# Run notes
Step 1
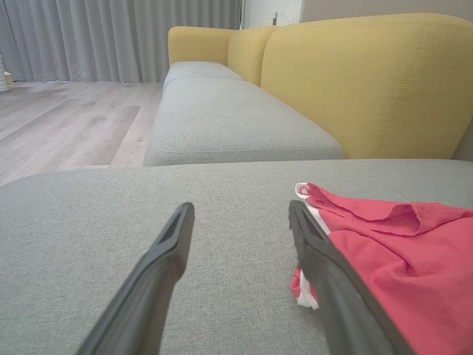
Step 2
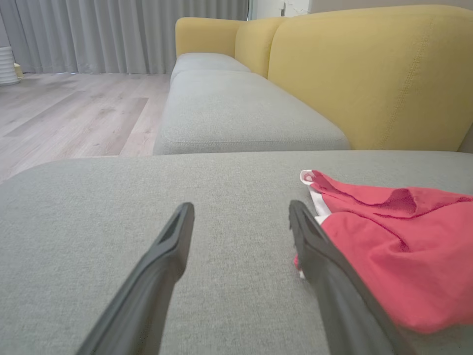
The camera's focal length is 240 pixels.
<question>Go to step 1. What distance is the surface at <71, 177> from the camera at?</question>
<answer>That's 395 mm.</answer>
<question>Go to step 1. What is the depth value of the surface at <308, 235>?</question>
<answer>That's 84 mm.</answer>
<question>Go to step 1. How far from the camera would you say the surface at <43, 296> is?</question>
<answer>Roughly 200 mm.</answer>
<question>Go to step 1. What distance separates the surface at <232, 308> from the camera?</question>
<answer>It's about 199 mm away.</answer>
